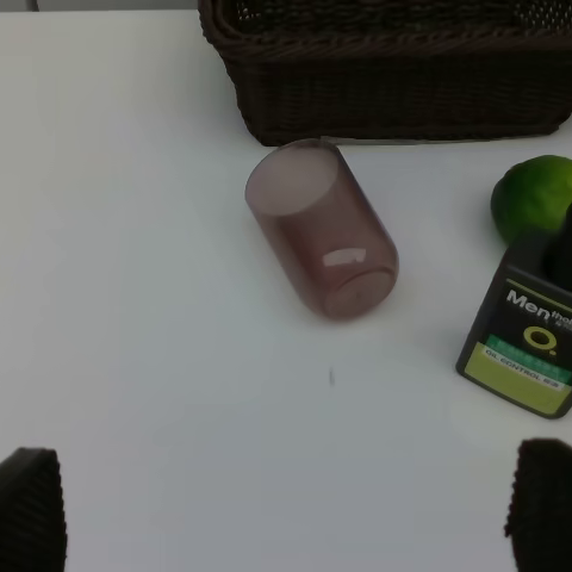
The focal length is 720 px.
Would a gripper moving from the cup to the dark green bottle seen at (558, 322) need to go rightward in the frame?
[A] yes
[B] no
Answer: [A] yes
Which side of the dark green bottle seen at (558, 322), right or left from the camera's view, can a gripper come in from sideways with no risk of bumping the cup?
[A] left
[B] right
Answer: [B] right
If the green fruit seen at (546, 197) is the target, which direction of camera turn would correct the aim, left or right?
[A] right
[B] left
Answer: [A] right
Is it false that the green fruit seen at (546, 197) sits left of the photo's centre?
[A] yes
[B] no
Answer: [A] yes
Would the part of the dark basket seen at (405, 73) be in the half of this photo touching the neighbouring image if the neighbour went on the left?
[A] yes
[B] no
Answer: [B] no
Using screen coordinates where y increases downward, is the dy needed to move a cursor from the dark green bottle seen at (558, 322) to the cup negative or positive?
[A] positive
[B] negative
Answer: [B] negative
